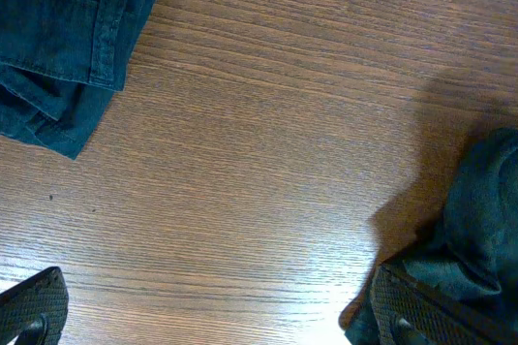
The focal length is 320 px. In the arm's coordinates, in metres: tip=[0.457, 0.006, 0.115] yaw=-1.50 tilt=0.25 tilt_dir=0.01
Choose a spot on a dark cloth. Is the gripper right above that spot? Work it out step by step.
Dark cloth: at (471, 263)
Spot straight below the gripper: (217, 184)
Gap right in the picture ≈ 0.173 m
Gap up in the picture ≈ -0.049 m
Picture right, in the arm's axes = (cos(yaw), sin(yaw)) = (cos(-1.50), sin(-1.50)) = (0.071, -0.997)
Picture up, in the arm's axes = (-sin(yaw), cos(yaw)) = (0.997, 0.071)
Move = gap right × picture right + gap up × picture up = 0.173 × (0.071, -0.997) + (-0.049) × (0.997, 0.071) = (-0.037, -0.176) m
Target = tip + move = (0.457, 0.006) + (-0.037, -0.176) = (0.420, -0.170) m
Length of the move = √((-0.037)² + (-0.176)²) = 0.180 m
Lined up (within 0.02 m)? 0.180 ≥ 0.02, so no
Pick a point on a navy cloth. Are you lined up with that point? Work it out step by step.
Navy cloth: at (19, 57)
Spot straight below the gripper: (217, 184)
Gap right in the picture ≈ -0.103 m
Gap up in the picture ≈ 0.075 m
Picture right, in the arm's axes = (cos(yaw), sin(yaw)) = (cos(-1.50), sin(-1.50)) = (0.071, -0.997)
Picture up, in the arm's axes = (-sin(yaw), cos(yaw)) = (0.997, 0.071)
Move = gap right × picture right + gap up × picture up = -0.103 × (0.071, -0.997) + 0.075 × (0.997, 0.071) = (0.067, 0.108) m
Target = tip + move = (0.457, 0.006) + (0.067, 0.108) = (0.524, 0.114) m
Length of the move = √(0.067² + 0.108²) = 0.127 m
Lined up (within 0.02 m)? 0.127 ≥ 0.02, so no
